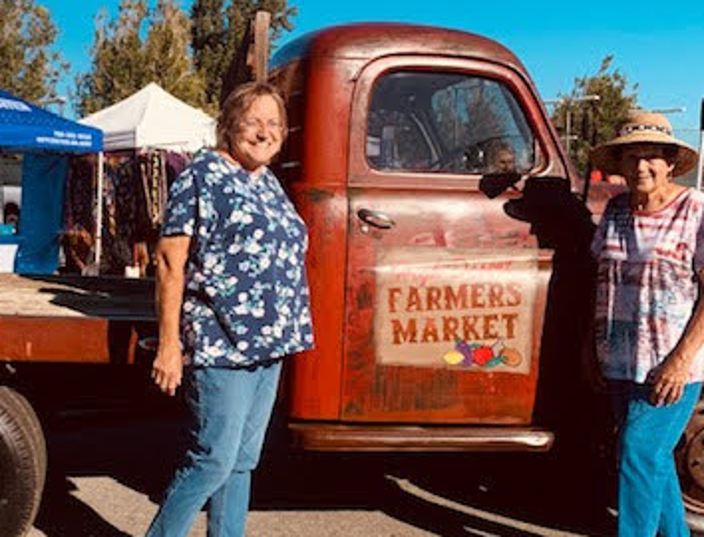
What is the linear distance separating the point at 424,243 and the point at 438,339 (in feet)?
1.23

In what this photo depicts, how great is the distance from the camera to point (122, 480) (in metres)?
4.89

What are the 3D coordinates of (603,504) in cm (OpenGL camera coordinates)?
(124, -116, -491)

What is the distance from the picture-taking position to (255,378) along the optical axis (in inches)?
128

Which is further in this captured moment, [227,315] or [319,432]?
[319,432]

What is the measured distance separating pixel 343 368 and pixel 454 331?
46 centimetres

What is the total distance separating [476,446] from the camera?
3.84 meters

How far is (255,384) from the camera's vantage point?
3.26m

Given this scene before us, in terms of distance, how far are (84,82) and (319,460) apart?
3208 centimetres

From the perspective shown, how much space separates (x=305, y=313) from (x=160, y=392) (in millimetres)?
1047

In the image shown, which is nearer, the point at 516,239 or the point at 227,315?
the point at 227,315

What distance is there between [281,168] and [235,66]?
1.12 metres

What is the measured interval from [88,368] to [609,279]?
6.89ft

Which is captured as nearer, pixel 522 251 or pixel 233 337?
pixel 233 337

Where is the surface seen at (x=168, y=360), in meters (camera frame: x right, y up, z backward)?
(-0.60, -0.30, -3.10)

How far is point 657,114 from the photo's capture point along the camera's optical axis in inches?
150

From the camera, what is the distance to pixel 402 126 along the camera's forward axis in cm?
388

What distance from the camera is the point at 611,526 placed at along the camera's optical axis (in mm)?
4606

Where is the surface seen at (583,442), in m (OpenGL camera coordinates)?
(0.94, -0.71, -4.06)

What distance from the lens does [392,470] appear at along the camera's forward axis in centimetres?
526

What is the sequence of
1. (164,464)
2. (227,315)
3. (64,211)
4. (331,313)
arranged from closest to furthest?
(227,315), (331,313), (164,464), (64,211)

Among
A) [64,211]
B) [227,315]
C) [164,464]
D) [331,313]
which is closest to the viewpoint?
[227,315]

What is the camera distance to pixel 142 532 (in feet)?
13.7
